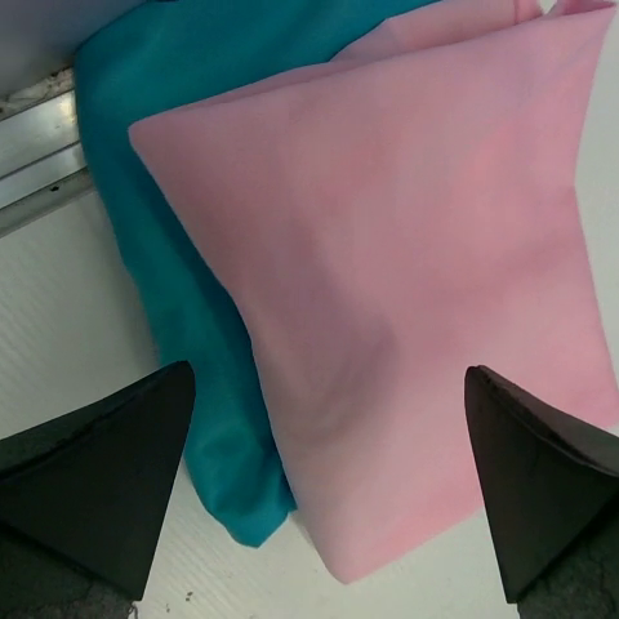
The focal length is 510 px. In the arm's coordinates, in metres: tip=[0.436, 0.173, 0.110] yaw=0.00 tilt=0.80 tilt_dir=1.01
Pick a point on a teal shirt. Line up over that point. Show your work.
Teal shirt: pixel (172, 54)
Where the gripper would land: (268, 331)
Error right in the picture ≈ -0.027 m
Error up in the picture ≈ 0.099 m
Picture right, in the arm's axes = (cos(yaw), sin(yaw)) = (cos(0.00), sin(0.00)) = (1.000, 0.000)
Picture up, in the arm's axes = (-sin(yaw), cos(yaw)) = (0.000, 1.000)
Move = error right × picture right + error up × picture up = -0.027 × (1.000, 0.000) + 0.099 × (0.000, 1.000) = (-0.027, 0.099) m
Goal = tip + move = (0.436, 0.173) + (-0.027, 0.099) = (0.409, 0.272) m
Distance to move = √((-0.027)² + 0.099²) = 0.103 m
Lined up to begin with (within 0.02 m)? 0.103 ≥ 0.02, so no
